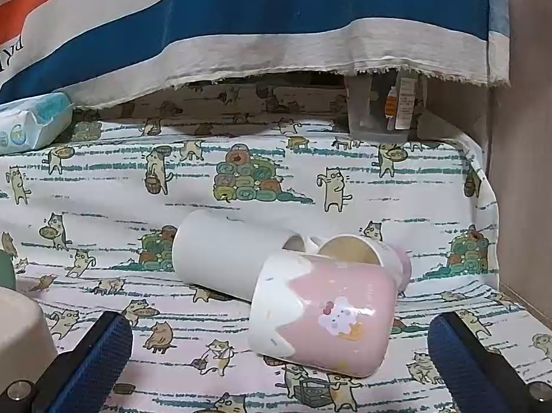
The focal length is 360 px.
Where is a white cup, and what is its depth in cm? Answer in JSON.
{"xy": [220, 253], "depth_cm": 32.9}
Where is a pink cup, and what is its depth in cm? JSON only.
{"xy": [321, 313], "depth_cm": 22.1}
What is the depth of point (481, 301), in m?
0.35
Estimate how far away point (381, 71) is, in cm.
31.8
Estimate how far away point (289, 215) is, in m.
0.41
